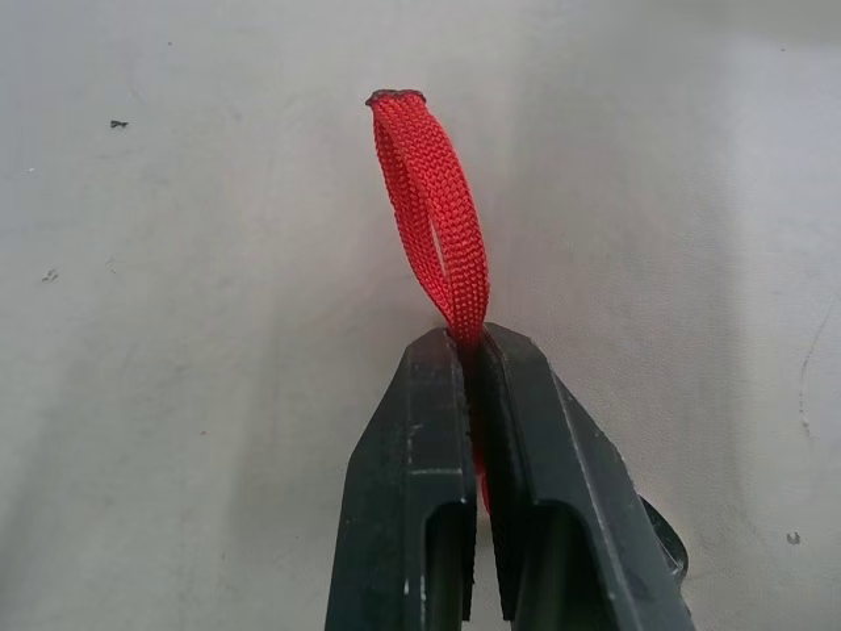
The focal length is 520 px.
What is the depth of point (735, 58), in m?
0.131
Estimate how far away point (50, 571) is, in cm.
9.2
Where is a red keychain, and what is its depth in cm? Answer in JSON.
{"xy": [434, 196], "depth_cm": 8.2}
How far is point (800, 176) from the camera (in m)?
0.119
